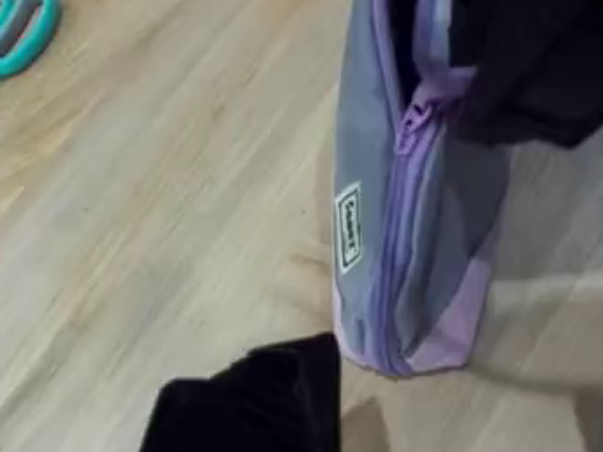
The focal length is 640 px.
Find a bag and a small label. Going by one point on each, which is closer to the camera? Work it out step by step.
Bag: pixel (421, 182), depth ≈ 25.4 cm
Small label: pixel (347, 204), depth ≈ 30.0 cm
Compare the depths: 25.4 < 30.0
Answer: bag
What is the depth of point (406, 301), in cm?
26.7
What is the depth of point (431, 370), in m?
0.311
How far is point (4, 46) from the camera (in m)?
0.452
